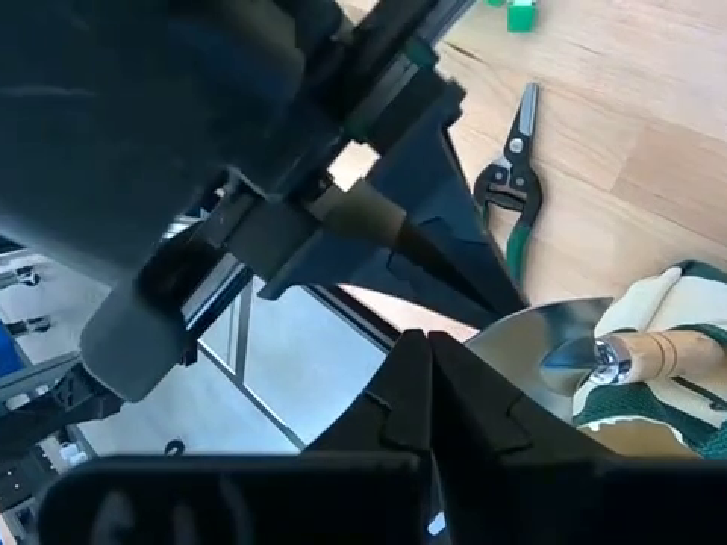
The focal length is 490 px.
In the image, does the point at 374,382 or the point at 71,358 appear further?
the point at 71,358

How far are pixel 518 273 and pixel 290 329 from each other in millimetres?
1766

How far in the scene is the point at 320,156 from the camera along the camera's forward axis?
122 millimetres

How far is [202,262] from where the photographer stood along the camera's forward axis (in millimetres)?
152

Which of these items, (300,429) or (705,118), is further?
(300,429)

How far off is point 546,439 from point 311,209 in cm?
8.4

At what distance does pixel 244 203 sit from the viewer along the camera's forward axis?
0.13m

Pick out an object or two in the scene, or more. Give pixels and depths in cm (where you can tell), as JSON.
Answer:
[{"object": "wooden handle", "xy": [667, 356], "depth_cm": 15.8}, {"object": "silver blade", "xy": [553, 341]}]

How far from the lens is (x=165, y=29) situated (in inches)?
2.51

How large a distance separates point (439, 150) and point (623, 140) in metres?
0.20

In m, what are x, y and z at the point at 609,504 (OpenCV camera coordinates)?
(0.018, 0.017, 0.035)

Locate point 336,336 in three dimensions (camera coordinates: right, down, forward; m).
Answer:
(-0.096, 0.239, 1.837)

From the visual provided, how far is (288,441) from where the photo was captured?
2341 mm

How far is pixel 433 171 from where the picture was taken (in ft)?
0.38

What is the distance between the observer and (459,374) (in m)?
0.08

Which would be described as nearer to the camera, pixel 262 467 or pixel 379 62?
pixel 262 467

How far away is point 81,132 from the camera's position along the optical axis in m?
0.07

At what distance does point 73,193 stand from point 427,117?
0.07 metres
